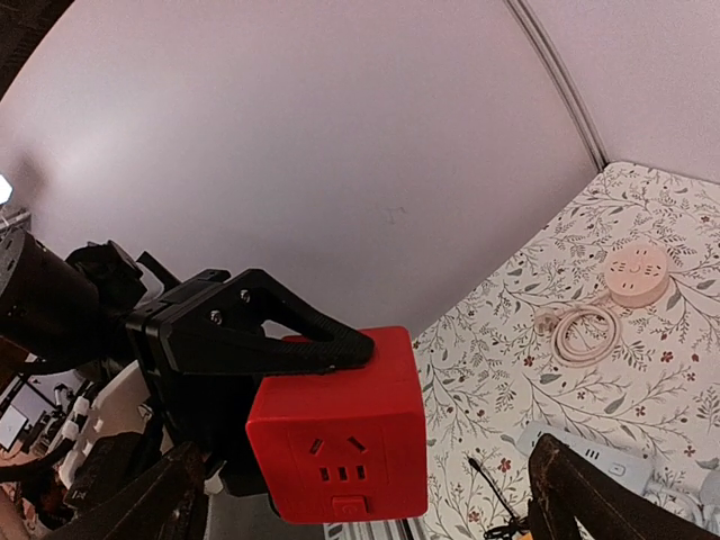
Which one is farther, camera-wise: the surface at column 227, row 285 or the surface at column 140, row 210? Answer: the surface at column 140, row 210
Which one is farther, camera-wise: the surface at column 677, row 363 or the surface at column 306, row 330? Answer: the surface at column 677, row 363
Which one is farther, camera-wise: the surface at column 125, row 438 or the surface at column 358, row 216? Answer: the surface at column 358, row 216
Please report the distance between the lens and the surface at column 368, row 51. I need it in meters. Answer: 0.593 m
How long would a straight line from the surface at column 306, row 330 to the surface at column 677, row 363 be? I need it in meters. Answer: 0.455 m
